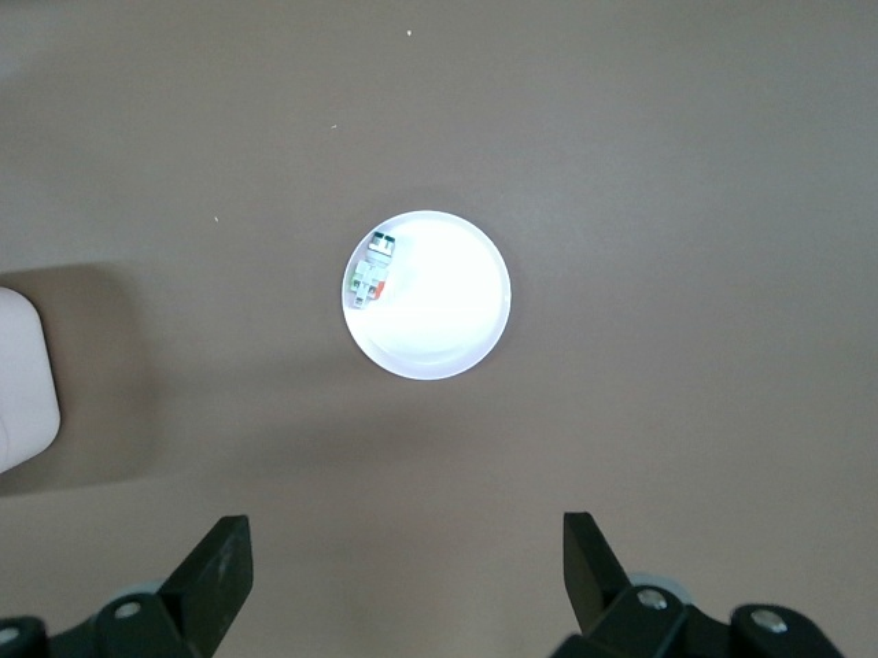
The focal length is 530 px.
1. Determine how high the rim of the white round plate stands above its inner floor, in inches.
~0.6 in
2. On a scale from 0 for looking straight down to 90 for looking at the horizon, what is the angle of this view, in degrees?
~6 deg
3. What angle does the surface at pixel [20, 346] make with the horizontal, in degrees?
~81 deg
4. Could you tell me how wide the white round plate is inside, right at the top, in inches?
~6.8 in
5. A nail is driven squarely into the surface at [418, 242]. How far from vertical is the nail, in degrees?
~3 deg
